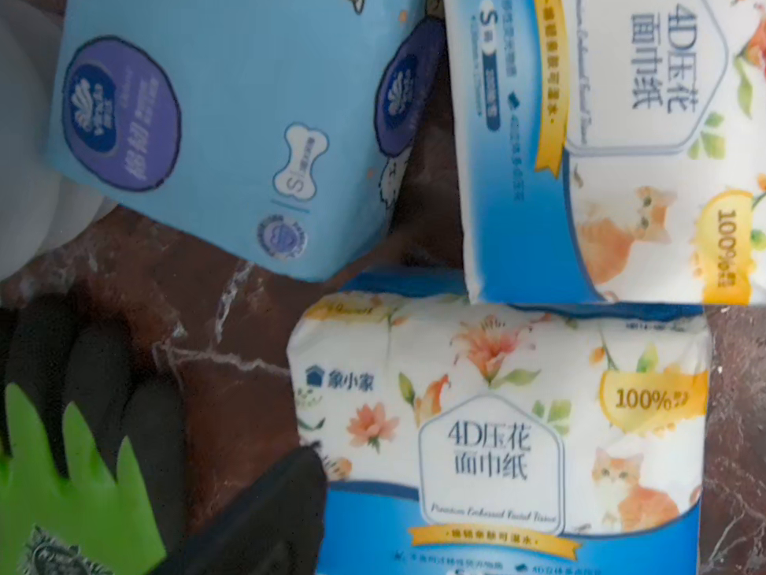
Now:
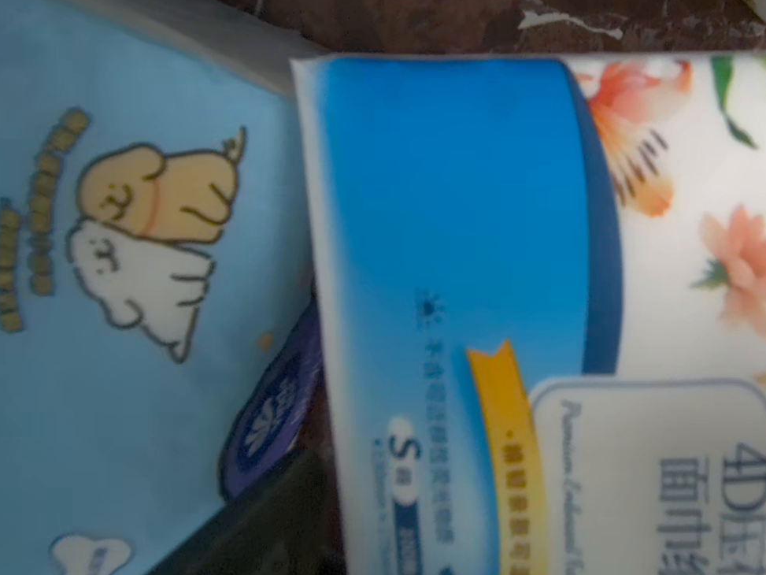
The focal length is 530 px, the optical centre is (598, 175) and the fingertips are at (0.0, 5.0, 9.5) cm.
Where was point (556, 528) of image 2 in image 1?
[573, 62]
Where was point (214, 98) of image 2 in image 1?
out of view
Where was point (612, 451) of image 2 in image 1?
[604, 10]
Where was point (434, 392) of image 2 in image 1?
out of view
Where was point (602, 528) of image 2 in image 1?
[600, 61]
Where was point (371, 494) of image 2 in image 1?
[469, 51]
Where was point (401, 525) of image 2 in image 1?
[487, 68]
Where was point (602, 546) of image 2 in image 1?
[600, 74]
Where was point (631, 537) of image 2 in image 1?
[617, 67]
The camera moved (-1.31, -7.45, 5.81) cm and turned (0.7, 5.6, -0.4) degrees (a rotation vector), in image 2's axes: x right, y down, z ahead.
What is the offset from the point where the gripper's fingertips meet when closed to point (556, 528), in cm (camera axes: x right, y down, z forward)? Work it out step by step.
In image 1: (573, 62)
Lens distortion: small
With the camera's turn undone = (573, 62) rotated by (-0.7, -5.6, 0.4) degrees = (522, 67)
Parallax in y = 67 - 528 = -461 px
Pixels from centre = 67 - 175 = -108 px
Depth = (focal length * move down - pixels from centre * move ahead) / parallax = (530 * (-7.45) - (-108) * 5.81) / (-461) = (-3948.5 - (-627.48)) / (-461) = -3321.02 / (-461) = 7.2 cm
Right of the camera ≈ -0.6 cm
Down from the camera ≈ 4.5 cm
From the fingertips = (right, down, depth) - fingertips = (-0.6, 4.5, 7.2) - (0.0, 5.0, 9.5) = (-0.6, -0.5, -2.3) cm
If I closed now, would that point be between the fingertips? maybe
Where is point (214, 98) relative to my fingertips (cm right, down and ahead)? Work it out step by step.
In image 1: out of view, so can't triangulate
Depth ≈ 8.4 cm
Right of the camera = (x - centre x) * depth / focal length = (214 - 598) * 8.4 / 530 = -6.1 cm
Down from the camera = (y - centre y) * depth / focal length = (98 - 175) * 8.4 / 530 = -1.2 cm
From the fingertips = (right, down, depth) - fingertips = (-6.1, -1.2, 8.4) - (0.0, 5.0, 9.5) = (-6.1, -6.2, -1.1) cm
If I closed now, would that point be between the fingertips? no
